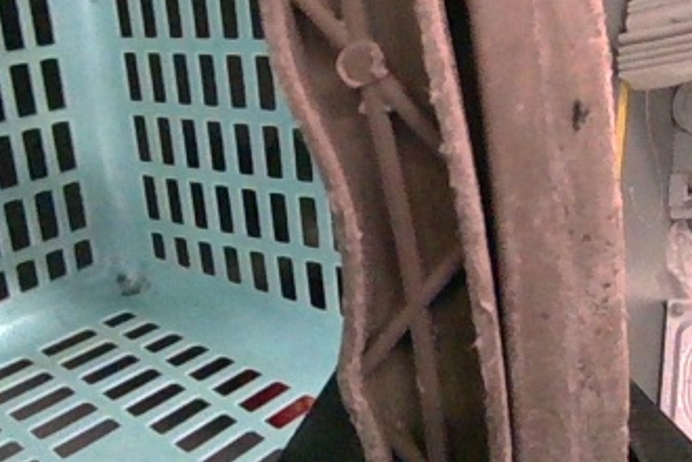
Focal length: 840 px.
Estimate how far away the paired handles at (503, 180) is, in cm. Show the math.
True size ≈ 2.6 cm
Endpoints: (329, 190), (614, 174)
Size in the image = sqrt((614 - 329)^2 + (190 - 174)^2) = 285 px
Depth = focal length * true size / size in the image = 840 * 2.6 / 285 = 7.7 cm
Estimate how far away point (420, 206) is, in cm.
7.7
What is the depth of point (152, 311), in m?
0.369
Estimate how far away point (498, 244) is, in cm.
7.4
